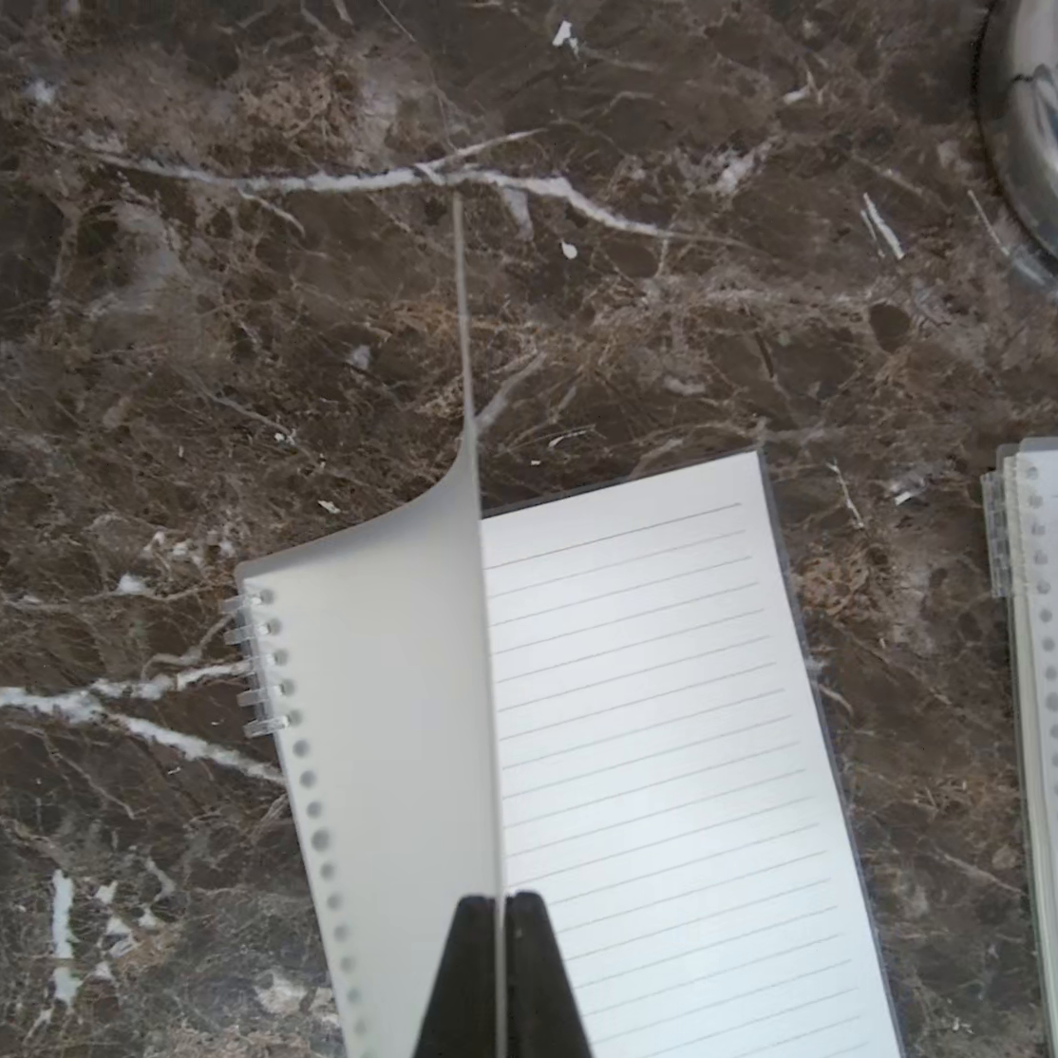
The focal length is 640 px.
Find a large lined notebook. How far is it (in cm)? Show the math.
Position in the image: (645, 793)
Endpoints: (314, 893), (831, 768)
Apparent span = √((831 - 314)² + (893 - 768)²) = 532 px
True span ≈ 18.0 cm
Distance = focal length · true span / apparent span = 640 · 18.0 / 532 = 21.7 cm
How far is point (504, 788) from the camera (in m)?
0.214
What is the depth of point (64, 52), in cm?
22.1
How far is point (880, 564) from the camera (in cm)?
23.0
